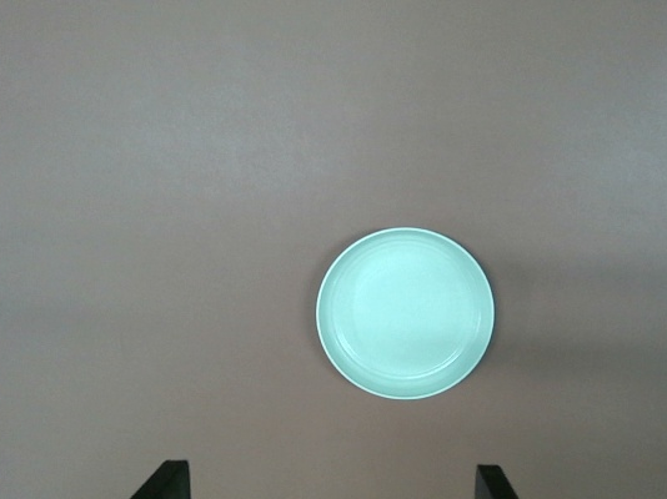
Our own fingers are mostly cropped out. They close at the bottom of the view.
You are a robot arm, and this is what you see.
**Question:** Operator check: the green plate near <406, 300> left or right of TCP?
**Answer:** right

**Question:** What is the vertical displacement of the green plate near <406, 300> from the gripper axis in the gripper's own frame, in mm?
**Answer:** up by 33

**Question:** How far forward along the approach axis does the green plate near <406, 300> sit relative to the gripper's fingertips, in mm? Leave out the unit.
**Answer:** 401

